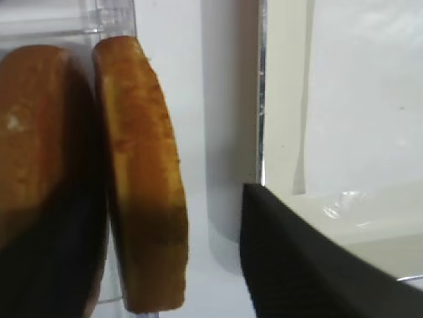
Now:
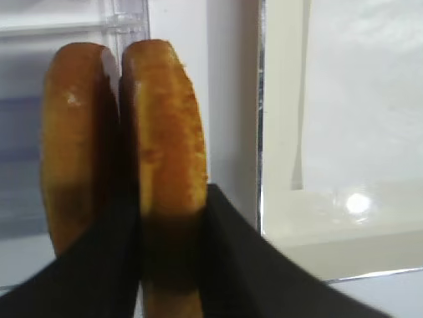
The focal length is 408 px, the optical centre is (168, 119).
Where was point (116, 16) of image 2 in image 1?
[99, 11]
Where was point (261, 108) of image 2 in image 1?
[262, 113]
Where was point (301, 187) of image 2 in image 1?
[303, 192]
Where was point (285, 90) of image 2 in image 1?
[286, 91]
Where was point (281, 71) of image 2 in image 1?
[282, 70]
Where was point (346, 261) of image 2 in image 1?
hidden
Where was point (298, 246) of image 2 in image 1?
hidden
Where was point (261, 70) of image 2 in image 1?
[262, 72]
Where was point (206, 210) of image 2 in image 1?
on the gripper
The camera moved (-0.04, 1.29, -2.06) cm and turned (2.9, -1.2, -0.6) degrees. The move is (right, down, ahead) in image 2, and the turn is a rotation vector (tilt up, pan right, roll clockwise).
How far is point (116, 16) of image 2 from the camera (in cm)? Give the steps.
Match in image 1: (99, 11)
Lens distortion: small
Without the rotation = (99, 11) rotated by (-2.9, 1.2, 0.6) degrees = (110, 32)
Shift in y = 32 - 16 = 16 px
Pixels from centre = 32 - 119 = -87 px
Depth = (focal length * move down - pixels from centre * move ahead) / shift = (408 * 1.29 - (-87) * (-2.06)) / 16 = (526.32 - 179.22) / 16 = 347.1 / 16 = 21.7 cm
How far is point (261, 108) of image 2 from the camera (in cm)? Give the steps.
Match in image 1: (262, 113)
Lens distortion: small
Without the rotation = (262, 113) rotated by (-2.9, 1.2, 0.6) degrees = (271, 135)
Shift in y = 135 - 108 = 27 px
Pixels from centre = 135 - 119 = 16 px
Depth = (focal length * move down - pixels from centre * move ahead) / shift = (408 * 1.29 - 16 * (-2.06)) / 27 = (526.32 - (-32.96)) / 27 = 559.28 / 27 = 20.7 cm
